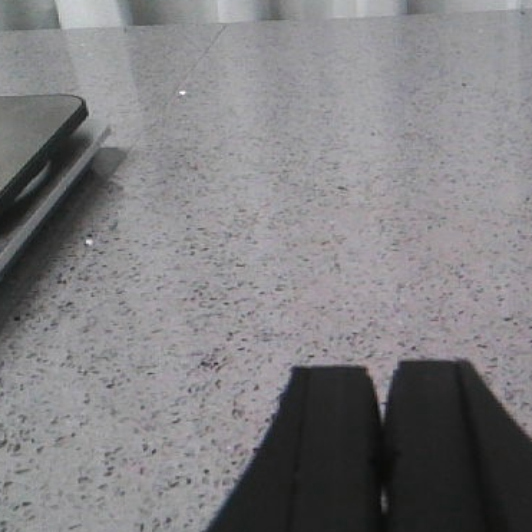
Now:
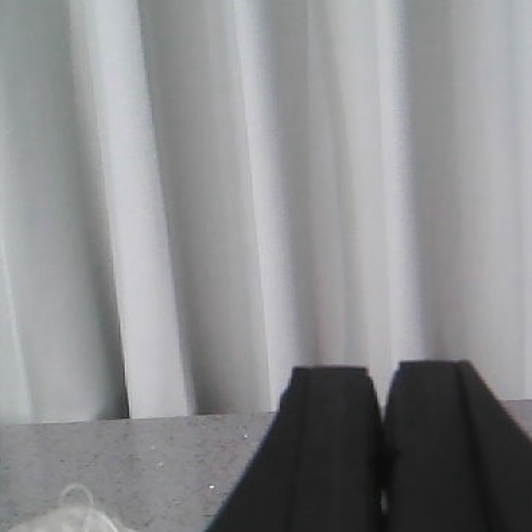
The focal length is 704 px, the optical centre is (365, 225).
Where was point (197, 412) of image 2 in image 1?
[133, 23]
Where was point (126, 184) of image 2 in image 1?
out of view
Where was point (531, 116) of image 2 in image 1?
out of view
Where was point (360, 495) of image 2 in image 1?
on the gripper
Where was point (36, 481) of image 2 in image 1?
out of view
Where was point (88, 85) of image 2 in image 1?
out of view
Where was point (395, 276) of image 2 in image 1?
out of view
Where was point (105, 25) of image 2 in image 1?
out of view
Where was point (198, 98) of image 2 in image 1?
out of view
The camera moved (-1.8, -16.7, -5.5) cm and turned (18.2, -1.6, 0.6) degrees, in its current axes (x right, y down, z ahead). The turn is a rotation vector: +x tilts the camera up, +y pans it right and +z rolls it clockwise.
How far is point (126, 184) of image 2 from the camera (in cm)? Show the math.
Match in image 1: out of view, so can't triangulate
Depth ≈ 73.6 cm
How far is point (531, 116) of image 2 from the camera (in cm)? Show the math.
Match in image 1: out of view, so can't triangulate
Depth ≈ 68.5 cm
